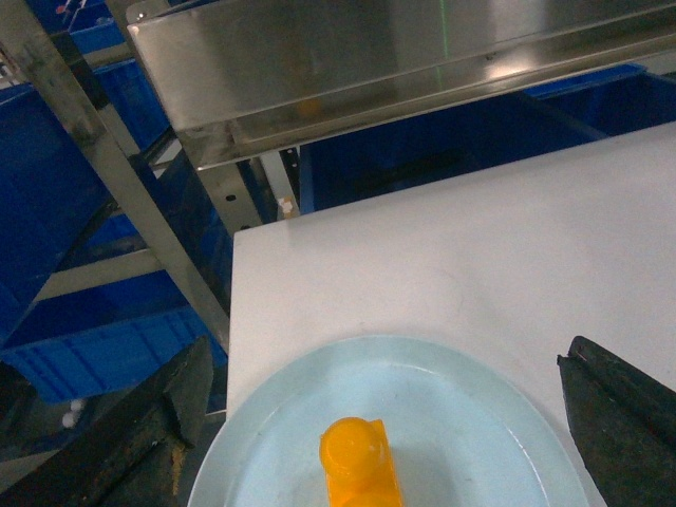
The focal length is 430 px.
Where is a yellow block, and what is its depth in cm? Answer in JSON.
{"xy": [360, 465], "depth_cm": 16.5}
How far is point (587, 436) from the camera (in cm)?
9.2
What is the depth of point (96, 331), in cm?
78.2
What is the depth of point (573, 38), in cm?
30.1
